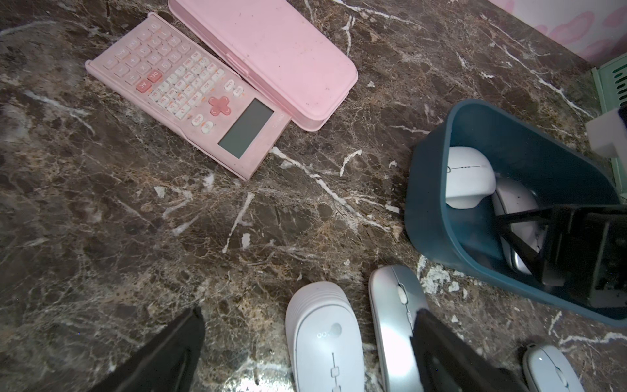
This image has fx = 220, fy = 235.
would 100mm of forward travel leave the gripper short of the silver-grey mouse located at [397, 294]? No
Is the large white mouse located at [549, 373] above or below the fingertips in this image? Below
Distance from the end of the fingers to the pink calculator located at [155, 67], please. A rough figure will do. Approx. 231mm
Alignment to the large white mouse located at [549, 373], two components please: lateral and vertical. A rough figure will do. 251mm right; 167mm down
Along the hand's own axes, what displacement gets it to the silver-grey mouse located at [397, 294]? 83mm right; 79mm down; 79mm forward
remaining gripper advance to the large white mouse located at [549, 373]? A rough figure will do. Approx. 61mm
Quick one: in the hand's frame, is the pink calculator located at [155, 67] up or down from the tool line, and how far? 95mm up
